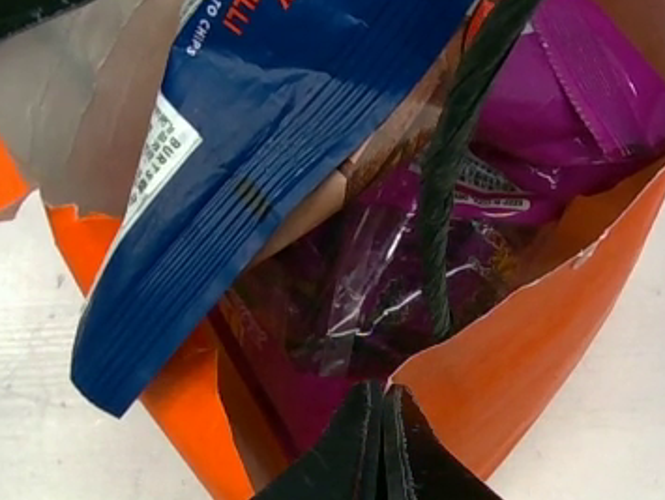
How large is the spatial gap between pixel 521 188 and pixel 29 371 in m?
0.327

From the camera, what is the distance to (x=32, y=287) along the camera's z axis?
41.8 cm

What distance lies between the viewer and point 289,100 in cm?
13.8

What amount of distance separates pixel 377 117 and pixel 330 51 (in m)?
0.014

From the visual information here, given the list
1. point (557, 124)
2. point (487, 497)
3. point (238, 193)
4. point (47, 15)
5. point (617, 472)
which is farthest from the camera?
point (617, 472)

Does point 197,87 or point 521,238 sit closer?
point 197,87

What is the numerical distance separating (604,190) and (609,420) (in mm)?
253

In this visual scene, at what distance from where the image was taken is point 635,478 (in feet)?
1.203

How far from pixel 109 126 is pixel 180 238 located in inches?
2.01

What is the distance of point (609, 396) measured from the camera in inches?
14.91

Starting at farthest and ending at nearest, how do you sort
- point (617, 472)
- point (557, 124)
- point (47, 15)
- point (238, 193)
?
1. point (617, 472)
2. point (47, 15)
3. point (557, 124)
4. point (238, 193)

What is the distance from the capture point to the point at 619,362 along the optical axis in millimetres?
383

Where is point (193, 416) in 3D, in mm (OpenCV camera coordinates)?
(-28, 35, 152)

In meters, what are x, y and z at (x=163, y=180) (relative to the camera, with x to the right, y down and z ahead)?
(-0.031, -0.013, 0.143)

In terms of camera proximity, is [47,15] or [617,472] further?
[617,472]

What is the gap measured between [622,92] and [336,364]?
0.086m

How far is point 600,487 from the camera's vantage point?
1.204ft

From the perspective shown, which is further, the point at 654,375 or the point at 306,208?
the point at 654,375

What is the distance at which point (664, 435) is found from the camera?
14.61 inches

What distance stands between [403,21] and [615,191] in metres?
0.064

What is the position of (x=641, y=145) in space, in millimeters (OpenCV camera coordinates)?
(67, -23, 158)

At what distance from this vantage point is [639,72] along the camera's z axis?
15.7cm

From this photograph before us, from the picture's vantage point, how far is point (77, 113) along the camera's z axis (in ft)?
0.587
